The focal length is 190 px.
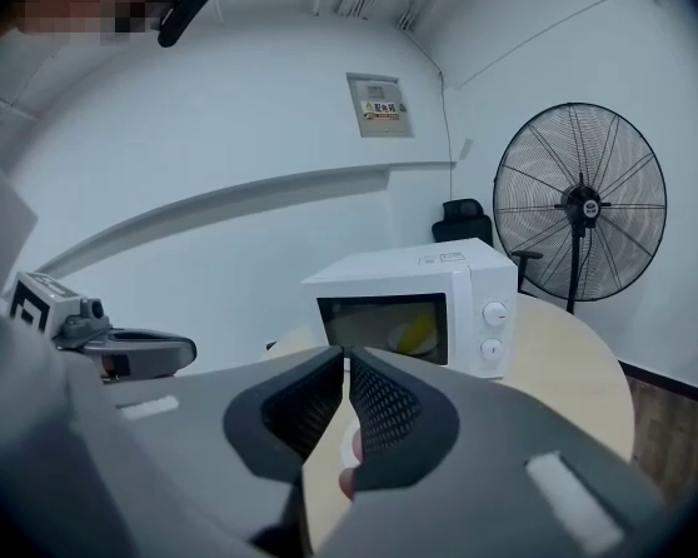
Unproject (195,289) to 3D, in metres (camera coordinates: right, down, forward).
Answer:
(-1.041, 0.100, 1.087)

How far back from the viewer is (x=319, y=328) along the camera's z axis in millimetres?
458

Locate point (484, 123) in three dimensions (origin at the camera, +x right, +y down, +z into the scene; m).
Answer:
(1.048, -1.147, 0.951)

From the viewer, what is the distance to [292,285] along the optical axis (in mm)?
1278

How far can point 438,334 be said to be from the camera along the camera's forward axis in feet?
1.123

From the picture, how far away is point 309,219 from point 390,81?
134.0 cm

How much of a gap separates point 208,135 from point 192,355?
1.314 m

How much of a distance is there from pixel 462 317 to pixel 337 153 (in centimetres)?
116.2

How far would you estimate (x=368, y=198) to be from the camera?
131.0cm

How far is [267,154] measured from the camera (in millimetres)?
914

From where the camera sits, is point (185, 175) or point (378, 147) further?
point (378, 147)

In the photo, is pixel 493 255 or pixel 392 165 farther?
pixel 392 165

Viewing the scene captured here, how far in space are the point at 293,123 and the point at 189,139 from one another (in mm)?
666

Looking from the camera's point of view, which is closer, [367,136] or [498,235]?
[498,235]

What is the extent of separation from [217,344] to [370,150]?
175.2 centimetres

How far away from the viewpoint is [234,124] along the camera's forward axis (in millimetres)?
807

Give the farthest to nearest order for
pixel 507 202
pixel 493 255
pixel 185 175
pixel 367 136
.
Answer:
pixel 367 136 → pixel 185 175 → pixel 507 202 → pixel 493 255

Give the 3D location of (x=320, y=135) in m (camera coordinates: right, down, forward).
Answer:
(-0.180, -0.893, 0.976)

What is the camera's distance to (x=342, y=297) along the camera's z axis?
39.7 cm

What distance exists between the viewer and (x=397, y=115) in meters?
1.097

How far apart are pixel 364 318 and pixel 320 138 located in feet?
3.746

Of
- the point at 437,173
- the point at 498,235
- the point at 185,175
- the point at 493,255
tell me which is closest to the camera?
the point at 493,255

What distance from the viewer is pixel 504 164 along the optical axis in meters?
0.552
